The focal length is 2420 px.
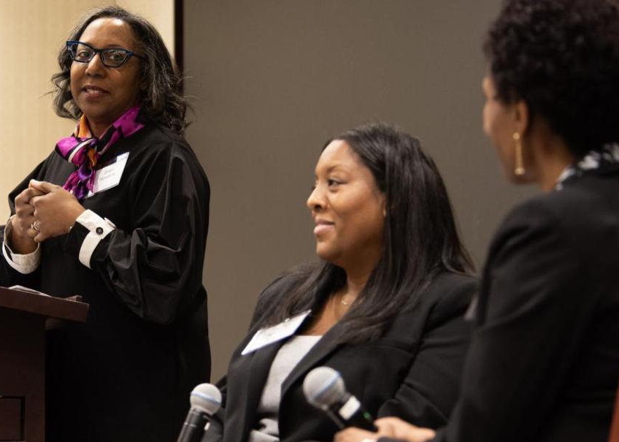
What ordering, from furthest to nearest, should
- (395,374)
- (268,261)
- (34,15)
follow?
(34,15) → (268,261) → (395,374)

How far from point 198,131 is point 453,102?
3563mm

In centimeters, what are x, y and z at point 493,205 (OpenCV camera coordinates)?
(49, -4, 648)

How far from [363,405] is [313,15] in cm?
430

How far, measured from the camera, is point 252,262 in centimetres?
932

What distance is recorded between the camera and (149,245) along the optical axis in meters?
6.16

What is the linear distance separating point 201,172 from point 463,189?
745 millimetres

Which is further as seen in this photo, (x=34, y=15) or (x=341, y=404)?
(x=34, y=15)

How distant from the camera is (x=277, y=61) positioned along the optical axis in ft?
29.7

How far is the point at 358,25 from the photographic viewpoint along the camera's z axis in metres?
7.94

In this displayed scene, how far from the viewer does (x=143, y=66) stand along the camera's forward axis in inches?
268

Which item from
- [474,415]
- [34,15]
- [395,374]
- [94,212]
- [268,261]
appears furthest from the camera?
[34,15]

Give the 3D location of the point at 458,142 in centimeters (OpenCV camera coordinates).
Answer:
(42, -22, 680)

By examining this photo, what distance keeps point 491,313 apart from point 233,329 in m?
6.52

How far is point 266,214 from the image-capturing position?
912 cm

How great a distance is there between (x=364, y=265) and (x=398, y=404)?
0.62m

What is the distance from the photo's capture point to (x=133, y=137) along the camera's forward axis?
6.57 m

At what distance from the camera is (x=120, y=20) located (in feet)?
22.4

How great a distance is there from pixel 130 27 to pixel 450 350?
8.79 feet

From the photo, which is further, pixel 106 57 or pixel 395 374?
pixel 106 57

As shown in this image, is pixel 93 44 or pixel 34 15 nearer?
pixel 93 44

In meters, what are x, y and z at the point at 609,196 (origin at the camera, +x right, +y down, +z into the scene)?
(0.39, -0.03, 3.16)

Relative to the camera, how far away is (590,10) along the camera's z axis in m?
3.25
